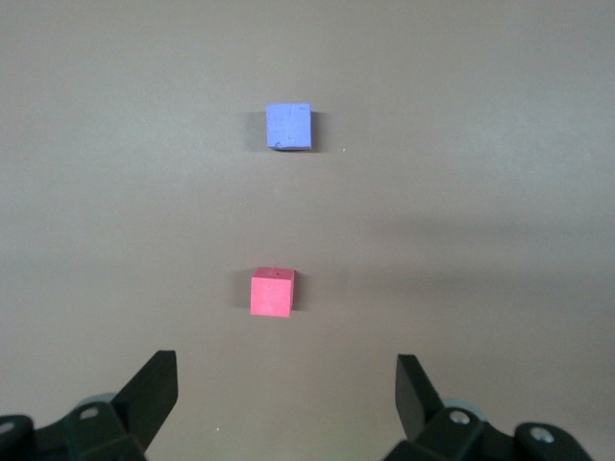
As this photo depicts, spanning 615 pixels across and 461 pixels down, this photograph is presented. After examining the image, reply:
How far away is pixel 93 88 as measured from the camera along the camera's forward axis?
571mm

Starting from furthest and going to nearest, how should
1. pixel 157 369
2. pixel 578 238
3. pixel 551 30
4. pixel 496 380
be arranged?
1. pixel 496 380
2. pixel 578 238
3. pixel 551 30
4. pixel 157 369

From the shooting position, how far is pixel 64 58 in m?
0.565

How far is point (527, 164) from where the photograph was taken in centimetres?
57.3

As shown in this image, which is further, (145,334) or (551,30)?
(145,334)

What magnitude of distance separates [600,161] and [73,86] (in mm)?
823

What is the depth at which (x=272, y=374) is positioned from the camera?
25.19 inches

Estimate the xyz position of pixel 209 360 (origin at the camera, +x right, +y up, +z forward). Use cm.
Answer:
(-17.3, -21.7, 63.9)

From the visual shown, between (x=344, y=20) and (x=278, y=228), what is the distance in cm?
32.7

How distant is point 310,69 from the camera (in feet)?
1.833

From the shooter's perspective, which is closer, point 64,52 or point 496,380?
point 64,52

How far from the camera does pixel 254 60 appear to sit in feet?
1.832

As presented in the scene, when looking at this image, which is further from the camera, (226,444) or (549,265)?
(226,444)

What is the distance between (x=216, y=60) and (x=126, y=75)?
0.467 feet

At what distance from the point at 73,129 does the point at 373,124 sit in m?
0.470

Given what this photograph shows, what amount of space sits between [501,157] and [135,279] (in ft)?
2.031

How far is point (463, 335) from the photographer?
2.033ft

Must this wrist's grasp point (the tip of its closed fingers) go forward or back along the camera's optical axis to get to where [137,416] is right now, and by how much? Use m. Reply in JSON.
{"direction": "back", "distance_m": 0.046}

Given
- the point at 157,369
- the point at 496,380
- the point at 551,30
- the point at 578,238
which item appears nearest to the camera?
the point at 157,369

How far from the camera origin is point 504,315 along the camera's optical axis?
0.613 m

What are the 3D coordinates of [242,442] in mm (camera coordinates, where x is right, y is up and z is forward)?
(-122, -372, 663)

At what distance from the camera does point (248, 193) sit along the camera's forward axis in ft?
1.940

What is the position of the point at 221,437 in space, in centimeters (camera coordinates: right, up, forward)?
(-15.9, -36.4, 66.2)

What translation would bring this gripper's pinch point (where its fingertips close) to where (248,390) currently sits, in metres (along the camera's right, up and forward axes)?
(-0.098, -0.209, 0.482)

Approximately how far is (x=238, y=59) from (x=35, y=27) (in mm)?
311

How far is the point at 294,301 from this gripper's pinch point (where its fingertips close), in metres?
0.456

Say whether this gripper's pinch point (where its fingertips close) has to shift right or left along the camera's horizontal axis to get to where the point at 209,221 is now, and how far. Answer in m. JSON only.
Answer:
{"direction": "left", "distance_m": 0.152}
